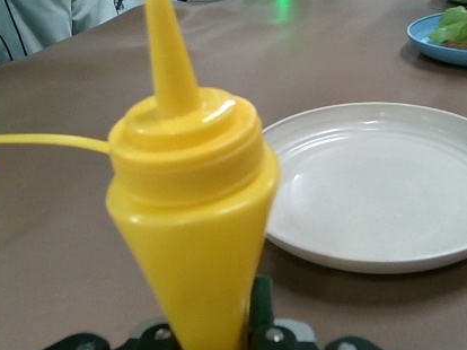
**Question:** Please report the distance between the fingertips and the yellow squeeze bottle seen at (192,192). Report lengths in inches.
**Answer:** I'd put it at 3.4in.

